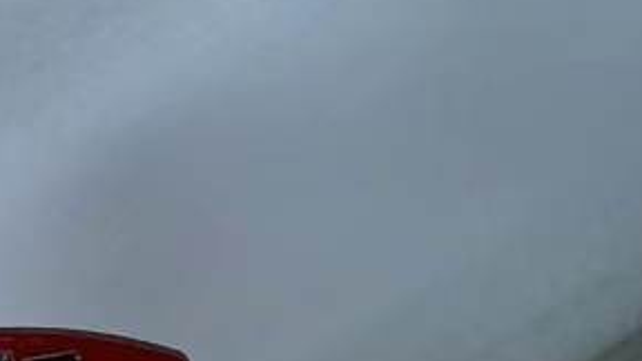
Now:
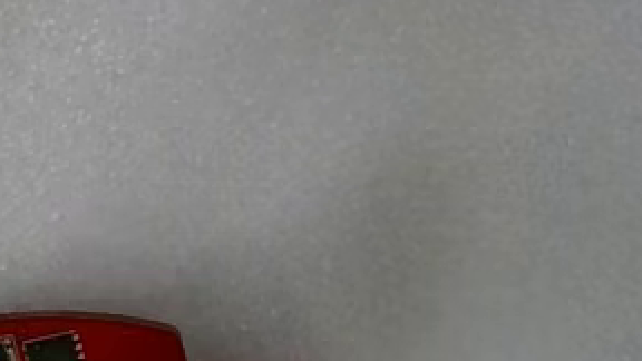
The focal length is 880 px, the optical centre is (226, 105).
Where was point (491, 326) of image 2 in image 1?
[480, 170]
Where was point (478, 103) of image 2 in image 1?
[476, 28]
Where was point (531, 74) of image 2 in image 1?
[508, 12]
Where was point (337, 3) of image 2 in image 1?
out of view
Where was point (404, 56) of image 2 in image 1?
out of view
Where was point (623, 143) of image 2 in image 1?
[561, 58]
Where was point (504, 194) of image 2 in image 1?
[490, 85]
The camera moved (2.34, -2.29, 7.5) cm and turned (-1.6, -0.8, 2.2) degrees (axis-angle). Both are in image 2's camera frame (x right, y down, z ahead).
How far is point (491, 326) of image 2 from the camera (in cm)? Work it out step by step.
Match in image 1: (480, 170)
Lens distortion: small
Without the rotation = (480, 170) rotated by (1.6, 0.8, -2.2) degrees = (495, 136)
Shift in y = 136 − 326 = -190 px
Pixels from centre = 136 − 105 = 31 px
Depth = (focal length × move down − pixels from centre × move ahead) ÷ shift = (880 × (-2.29) − 31 × 7.5) ÷ (-190) = (-2015.2 − 232.5) ÷ (-190) = -2247.7 ÷ (-190) = 11.8 cm
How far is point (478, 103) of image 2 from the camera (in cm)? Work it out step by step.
Match in image 1: (476, 28)
Lens distortion: small
Without the rotation = (476, 28) rotated by (1.6, 0.8, -2.2) degrees = (486, -7)
Shift in y = -7 − 103 = -110 px
Pixels from centre = -7 − 105 = -112 px
Depth = (focal length × move down − pixels from centre × move ahead) ÷ shift = (880 × (-2.29) − (-112) × 7.5) ÷ (-110) = (-2015.2 − (-840)) ÷ (-110) = -1175.2 ÷ (-110) = 10.7 cm
